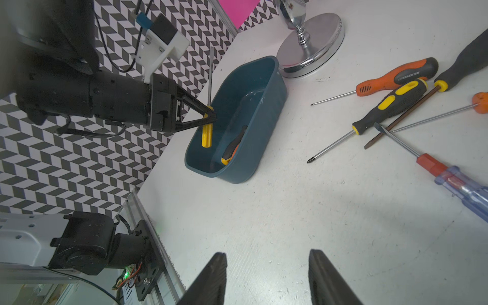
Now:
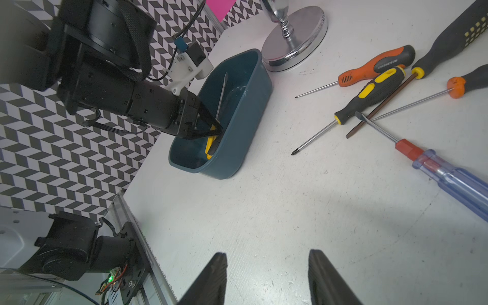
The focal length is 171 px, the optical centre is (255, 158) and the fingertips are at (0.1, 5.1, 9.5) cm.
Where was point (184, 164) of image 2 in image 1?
[201, 168]
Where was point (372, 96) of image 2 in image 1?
[393, 108]
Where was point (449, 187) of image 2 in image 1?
[474, 206]
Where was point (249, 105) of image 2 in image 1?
[265, 112]
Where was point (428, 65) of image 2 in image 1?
[452, 78]
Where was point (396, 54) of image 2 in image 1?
[418, 66]
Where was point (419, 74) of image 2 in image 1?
[442, 87]
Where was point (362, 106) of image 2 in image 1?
[382, 118]
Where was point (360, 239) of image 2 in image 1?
[378, 252]
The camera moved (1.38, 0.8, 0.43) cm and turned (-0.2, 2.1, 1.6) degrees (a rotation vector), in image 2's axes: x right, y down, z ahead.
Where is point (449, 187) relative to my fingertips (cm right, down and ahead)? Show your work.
Same point in image 1: (474, 206)
Lens distortion: small, but non-square pixels can throw off triangulation
Estimated depth ≈ 13.5 cm
Right of the camera ≈ 15.5 cm
Down from the camera ≈ 2.1 cm
From the fingertips = (right, down, depth) − fingertips = (15.5, 2.1, 13.5) − (0.1, 5.1, 9.5) = (15.4, -3.0, 4.0) cm
Would closing now pinch that exact spot? no
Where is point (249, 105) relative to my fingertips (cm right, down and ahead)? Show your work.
Same point in image 1: (265, 112)
Lens distortion: small
Without the rotation = (265, 112) rotated by (0.2, -2.1, -1.6) degrees = (257, 111)
Parallax in x = 257 − 249 = 8 px, too small to triangulate
Estimated depth ≈ 28.3 cm
Right of the camera ≈ -1.0 cm
Down from the camera ≈ -8.3 cm
From the fingertips = (right, down, depth) − fingertips = (-1.0, -8.3, 28.3) − (0.1, 5.1, 9.5) = (-1.1, -13.4, 18.8) cm
Would closing now pinch that exact spot? no
